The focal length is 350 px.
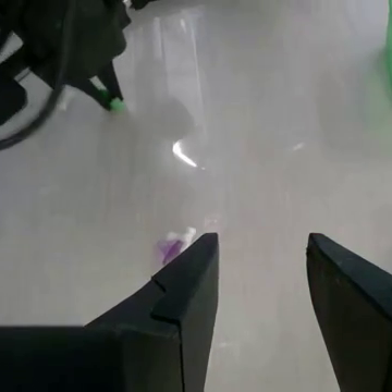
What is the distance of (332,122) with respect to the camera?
337 mm

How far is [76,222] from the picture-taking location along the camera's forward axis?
33.3 centimetres

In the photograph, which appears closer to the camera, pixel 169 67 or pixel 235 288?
pixel 235 288

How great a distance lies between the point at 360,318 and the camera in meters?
0.07

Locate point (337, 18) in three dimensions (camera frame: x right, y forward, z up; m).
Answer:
(0.168, 0.399, 0.210)

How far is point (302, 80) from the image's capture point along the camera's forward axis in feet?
1.20

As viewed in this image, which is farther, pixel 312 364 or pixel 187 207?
pixel 187 207

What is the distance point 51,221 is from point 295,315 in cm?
22.9

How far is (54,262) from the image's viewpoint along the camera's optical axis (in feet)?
1.05

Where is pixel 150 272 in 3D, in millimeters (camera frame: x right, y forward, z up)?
(-36, 301, -63)

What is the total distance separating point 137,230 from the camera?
0.32 m

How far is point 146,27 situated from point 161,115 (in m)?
0.14

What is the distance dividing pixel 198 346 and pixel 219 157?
0.903 feet

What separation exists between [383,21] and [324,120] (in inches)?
6.48

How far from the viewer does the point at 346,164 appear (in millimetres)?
315

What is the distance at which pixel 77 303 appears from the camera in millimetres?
300

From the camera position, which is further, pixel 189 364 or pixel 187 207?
pixel 187 207
